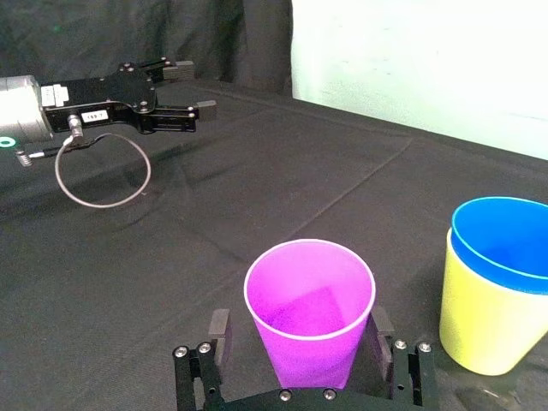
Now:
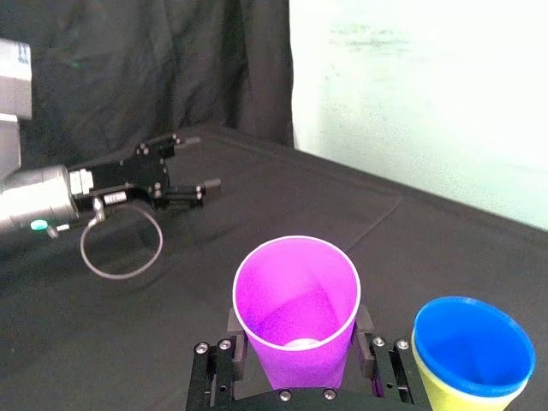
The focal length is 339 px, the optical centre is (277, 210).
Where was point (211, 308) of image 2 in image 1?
[205, 243]
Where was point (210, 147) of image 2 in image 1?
[204, 98]
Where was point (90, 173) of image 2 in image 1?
[65, 87]
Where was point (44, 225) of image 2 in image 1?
[12, 142]
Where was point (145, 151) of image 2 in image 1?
[130, 70]
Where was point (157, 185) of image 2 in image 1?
[144, 102]
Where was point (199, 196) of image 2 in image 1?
[191, 115]
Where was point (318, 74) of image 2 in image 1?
[318, 26]
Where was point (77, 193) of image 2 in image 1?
[49, 105]
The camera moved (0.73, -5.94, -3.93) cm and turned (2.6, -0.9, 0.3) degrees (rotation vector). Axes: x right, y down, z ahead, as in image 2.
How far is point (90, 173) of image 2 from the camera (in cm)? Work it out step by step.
In image 1: (65, 87)
Lens distortion: small
Corrected for the turn = (65, 87) rotated by (-2.6, 0.9, -0.3) degrees = (75, 106)
Shift in y = 106 - 173 = -67 px
Pixels from centre = 106 - 210 = -104 px
Depth = (focal length * move down - pixels from centre * move ahead) / shift = (339 * (-5.94) - (-104) * (-3.93)) / (-67) = (-2013.66 - 408.72) / (-67) = -2422.38 / (-67) = 36.2 cm
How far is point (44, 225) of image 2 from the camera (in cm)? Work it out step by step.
In image 1: (12, 142)
Lens distortion: small
Corrected for the turn = (12, 142) rotated by (-2.6, 0.9, -0.3) degrees = (22, 160)
Shift in y = 160 - 225 = -65 px
Pixels from centre = 160 - 210 = -50 px
Depth = (focal length * move down - pixels from centre * move ahead) / shift = (339 * (-5.94) - (-50) * (-3.93)) / (-65) = (-2013.66 - 196.5) / (-65) = -2210.16 / (-65) = 34.0 cm
